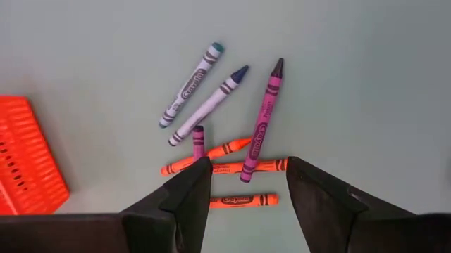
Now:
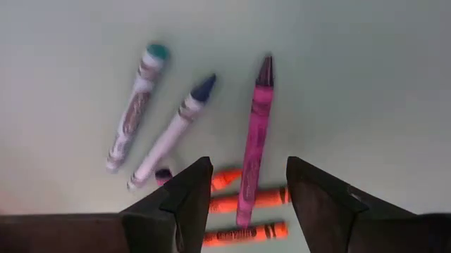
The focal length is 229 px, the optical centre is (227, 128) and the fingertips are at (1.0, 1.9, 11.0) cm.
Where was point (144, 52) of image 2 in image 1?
[210, 45]
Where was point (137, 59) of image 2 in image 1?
[204, 49]
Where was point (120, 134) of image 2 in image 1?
[178, 97]
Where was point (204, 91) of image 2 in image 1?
[239, 75]
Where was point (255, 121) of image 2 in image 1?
[267, 98]
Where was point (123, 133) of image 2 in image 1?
[181, 96]
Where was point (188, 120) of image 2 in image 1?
[225, 93]
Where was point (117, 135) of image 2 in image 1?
[176, 97]
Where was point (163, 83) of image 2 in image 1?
[215, 67]
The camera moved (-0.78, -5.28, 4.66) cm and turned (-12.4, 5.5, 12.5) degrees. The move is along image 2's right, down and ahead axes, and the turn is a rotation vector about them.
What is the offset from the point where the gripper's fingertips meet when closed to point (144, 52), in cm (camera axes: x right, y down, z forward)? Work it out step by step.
In image 1: (210, 45)
Lens distortion: small
Without the rotation = (210, 45) rotated by (12.4, -5.5, -12.5) degrees = (159, -9)
Parallax in y = -9 − 52 = -61 px
Pixels from centre = -9 − 128 = -137 px
Depth = (focal length × move down − pixels from centre × move ahead) ÷ parallax = (229 × (-5.28) − (-137) × 4.66) ÷ (-61) = (-1209.12 − (-638.42)) ÷ (-61) = -570.7 ÷ (-61) = 9.4 cm
Right of the camera = (x − centre x) × depth ÷ focal length = (144 − 227) × 9.4 ÷ 229 = -3.4 cm
Down from the camera = (y − centre y) × depth ÷ focal length = (52 − 128) × 9.4 ÷ 229 = -3.1 cm
From the fingertips = (right, down, depth) − fingertips = (-3.4, -3.1, 9.4) − (1.0, 1.9, 11.0) = (-4.4, -5.0, -1.6) cm
Would closing now pinch that exact spot? no
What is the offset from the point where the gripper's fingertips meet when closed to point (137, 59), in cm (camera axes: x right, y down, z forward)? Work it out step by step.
In image 1: (204, 49)
Lens distortion: small
Without the rotation = (204, 49) rotated by (12.4, -5.5, -12.5) degrees = (153, -3)
Parallax in y = -3 − 59 = -62 px
Pixels from centre = -3 − 128 = -131 px
Depth = (focal length × move down − pixels from centre × move ahead) ÷ parallax = (229 × (-5.28) − (-131) × 4.66) ÷ (-62) = (-1209.12 − (-610.46)) ÷ (-62) = -598.66 ÷ (-62) = 9.7 cm
Right of the camera = (x − centre x) × depth ÷ focal length = (137 − 227) × 9.7 ÷ 229 = -3.8 cm
Down from the camera = (y − centre y) × depth ÷ focal length = (59 − 128) × 9.7 ÷ 229 = -2.9 cm
From the fingertips = (right, down, depth) − fingertips = (-3.8, -2.9, 9.7) − (1.0, 1.9, 11.0) = (-4.8, -4.8, -1.3) cm
Would closing now pinch that exact spot? no
